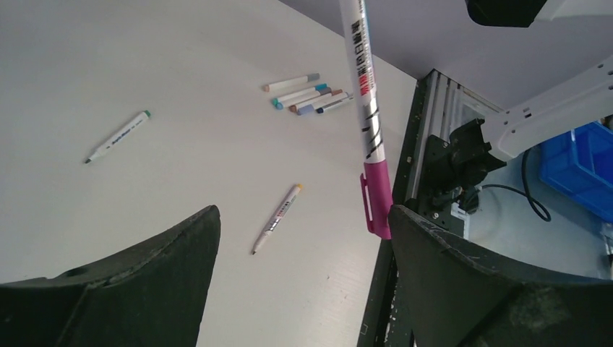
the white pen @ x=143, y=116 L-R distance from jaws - Left: 24.5 centimetres
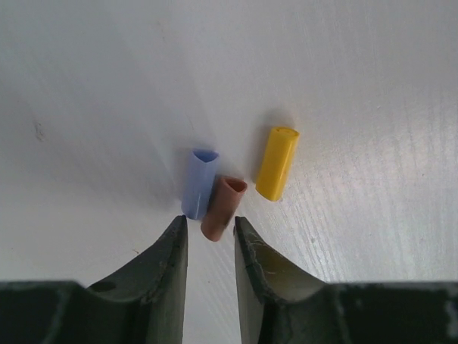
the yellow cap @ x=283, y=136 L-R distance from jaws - Right: 2.9 centimetres
